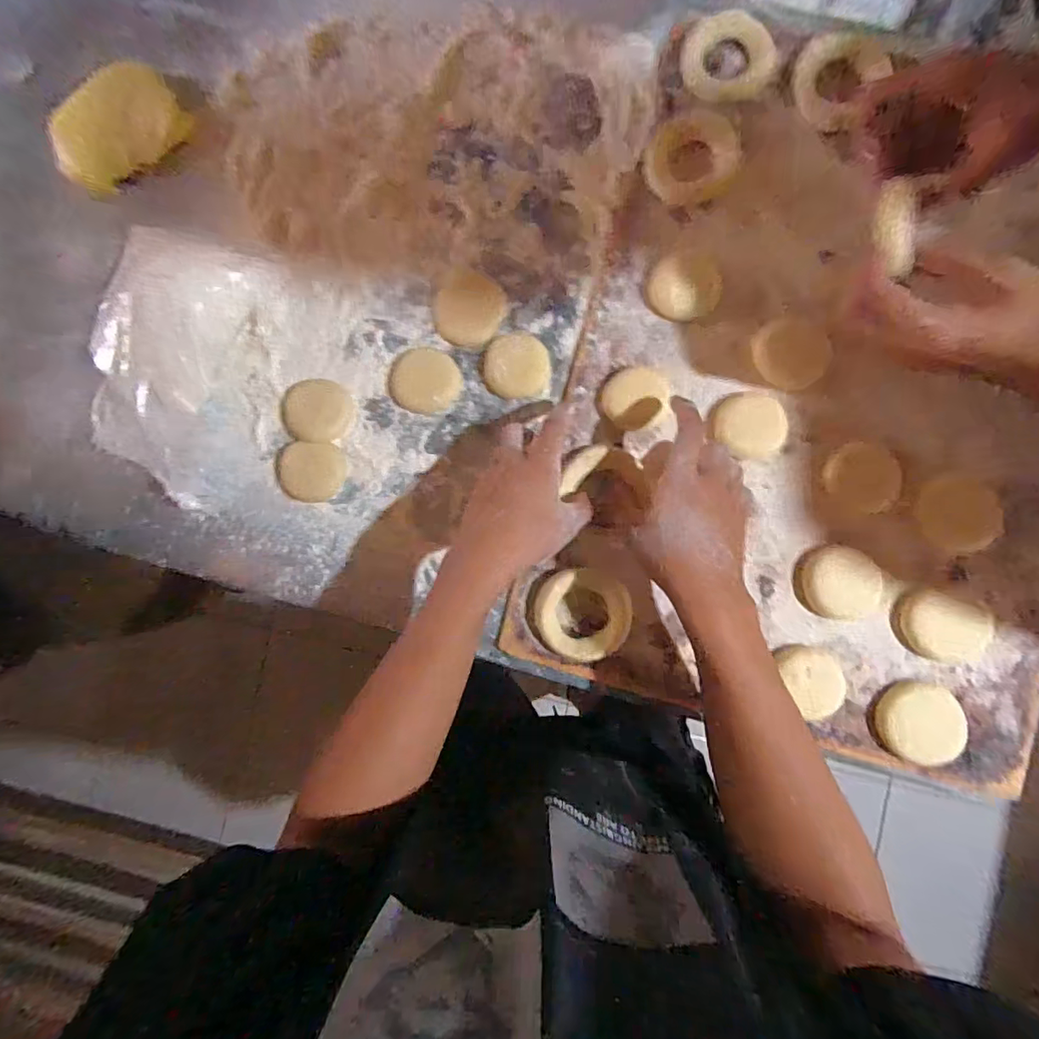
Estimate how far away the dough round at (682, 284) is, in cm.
45.9
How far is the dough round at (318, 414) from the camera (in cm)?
48.3
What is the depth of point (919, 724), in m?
0.409
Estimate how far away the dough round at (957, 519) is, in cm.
42.3
